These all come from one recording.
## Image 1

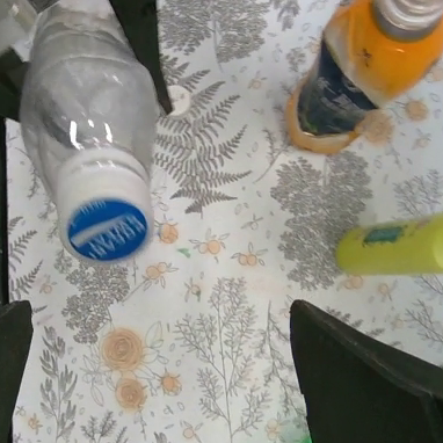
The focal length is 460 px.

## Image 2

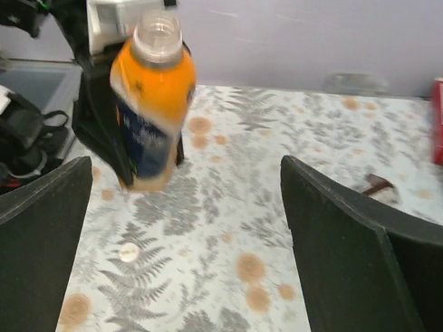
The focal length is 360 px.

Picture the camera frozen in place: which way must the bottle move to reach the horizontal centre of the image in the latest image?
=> Right.
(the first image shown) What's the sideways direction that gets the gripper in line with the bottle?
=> Right.
